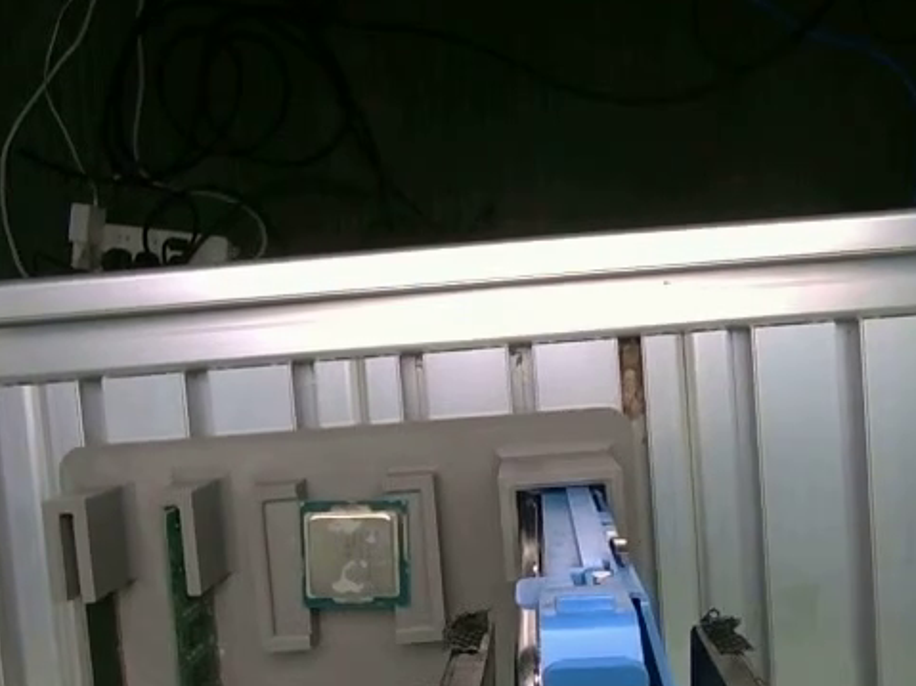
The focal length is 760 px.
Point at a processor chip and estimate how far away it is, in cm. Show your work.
Position in the image: (352, 537)
Endpoints: (353, 504), (355, 605)
Span in pixels = √((355 - 353)² + (605 - 504)²) = 101 px
Actual span ≈ 3.5 cm
Distance from the camera = focal length × actual span / span in pixels = 760 × 3.5 / 101 = 26.3 cm
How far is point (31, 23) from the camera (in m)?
1.109
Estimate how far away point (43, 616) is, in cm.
28.0
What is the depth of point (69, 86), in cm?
110.9
